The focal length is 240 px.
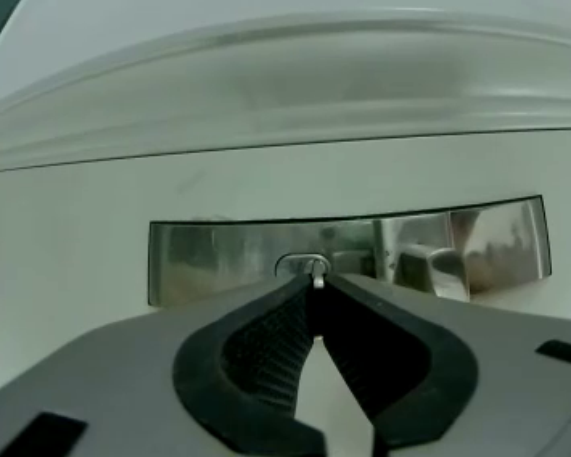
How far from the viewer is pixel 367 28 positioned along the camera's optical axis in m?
0.142

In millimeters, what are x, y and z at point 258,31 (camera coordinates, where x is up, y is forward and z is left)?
(159, 158, 27)

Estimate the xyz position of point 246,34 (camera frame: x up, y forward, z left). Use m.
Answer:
(0.157, 0.160, 0.037)

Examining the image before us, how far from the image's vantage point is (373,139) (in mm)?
169

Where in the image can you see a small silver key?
[316,269]

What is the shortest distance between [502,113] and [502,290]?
14.7 cm

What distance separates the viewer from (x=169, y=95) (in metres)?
0.184

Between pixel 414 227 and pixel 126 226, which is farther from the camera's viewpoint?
pixel 126 226

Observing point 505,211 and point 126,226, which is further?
point 126,226

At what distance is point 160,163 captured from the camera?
19.8 cm

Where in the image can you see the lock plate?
[205,256]

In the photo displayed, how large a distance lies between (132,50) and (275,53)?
15.5 cm

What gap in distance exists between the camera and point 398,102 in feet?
0.512

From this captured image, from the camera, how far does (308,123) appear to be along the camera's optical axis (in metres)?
0.171

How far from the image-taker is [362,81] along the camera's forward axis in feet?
0.512

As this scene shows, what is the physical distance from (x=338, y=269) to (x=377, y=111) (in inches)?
4.74

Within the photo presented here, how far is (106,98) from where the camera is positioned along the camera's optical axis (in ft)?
0.641

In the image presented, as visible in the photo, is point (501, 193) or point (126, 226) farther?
point (126, 226)

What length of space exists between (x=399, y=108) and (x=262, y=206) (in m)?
0.129
